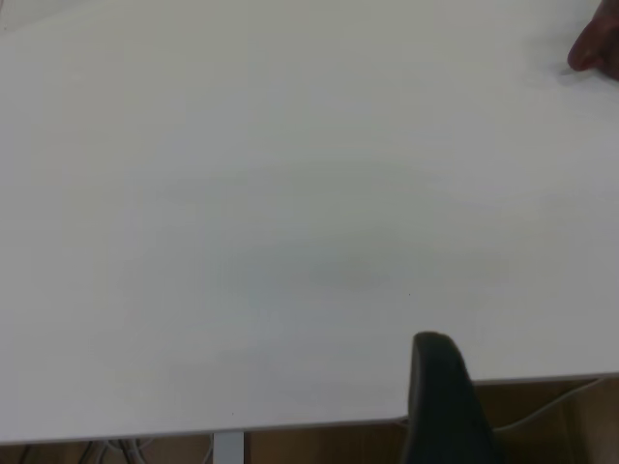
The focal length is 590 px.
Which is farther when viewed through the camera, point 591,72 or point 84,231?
point 591,72

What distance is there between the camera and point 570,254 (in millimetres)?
492

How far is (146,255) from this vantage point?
0.517 meters

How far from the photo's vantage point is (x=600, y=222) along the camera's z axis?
1.651ft

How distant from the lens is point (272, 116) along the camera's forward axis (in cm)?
57.4

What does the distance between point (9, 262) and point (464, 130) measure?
16.74 inches

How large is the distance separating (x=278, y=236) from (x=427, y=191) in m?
0.139

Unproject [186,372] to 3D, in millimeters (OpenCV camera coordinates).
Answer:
(-103, 106, 470)

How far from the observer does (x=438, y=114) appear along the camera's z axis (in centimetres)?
56.3

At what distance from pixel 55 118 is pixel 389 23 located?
34.9 centimetres

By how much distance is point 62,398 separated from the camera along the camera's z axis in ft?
1.535

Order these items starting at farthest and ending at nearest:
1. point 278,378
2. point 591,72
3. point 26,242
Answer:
point 591,72 → point 26,242 → point 278,378

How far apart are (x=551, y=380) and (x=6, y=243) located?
472mm

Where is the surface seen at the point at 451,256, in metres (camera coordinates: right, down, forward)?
(0.113, 0.015, 0.498)

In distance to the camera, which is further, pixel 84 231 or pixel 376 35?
pixel 376 35

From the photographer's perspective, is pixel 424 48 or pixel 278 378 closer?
pixel 278 378

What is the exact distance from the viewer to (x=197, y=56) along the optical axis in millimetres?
612

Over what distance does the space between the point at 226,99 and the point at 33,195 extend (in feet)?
0.661

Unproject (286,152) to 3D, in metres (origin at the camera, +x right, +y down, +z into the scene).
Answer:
(-0.027, -0.082, 0.555)

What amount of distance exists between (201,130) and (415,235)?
22.9 centimetres

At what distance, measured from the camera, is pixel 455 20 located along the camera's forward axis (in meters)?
0.612

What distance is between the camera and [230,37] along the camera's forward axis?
62.0cm

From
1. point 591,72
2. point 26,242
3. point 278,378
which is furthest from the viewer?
point 591,72
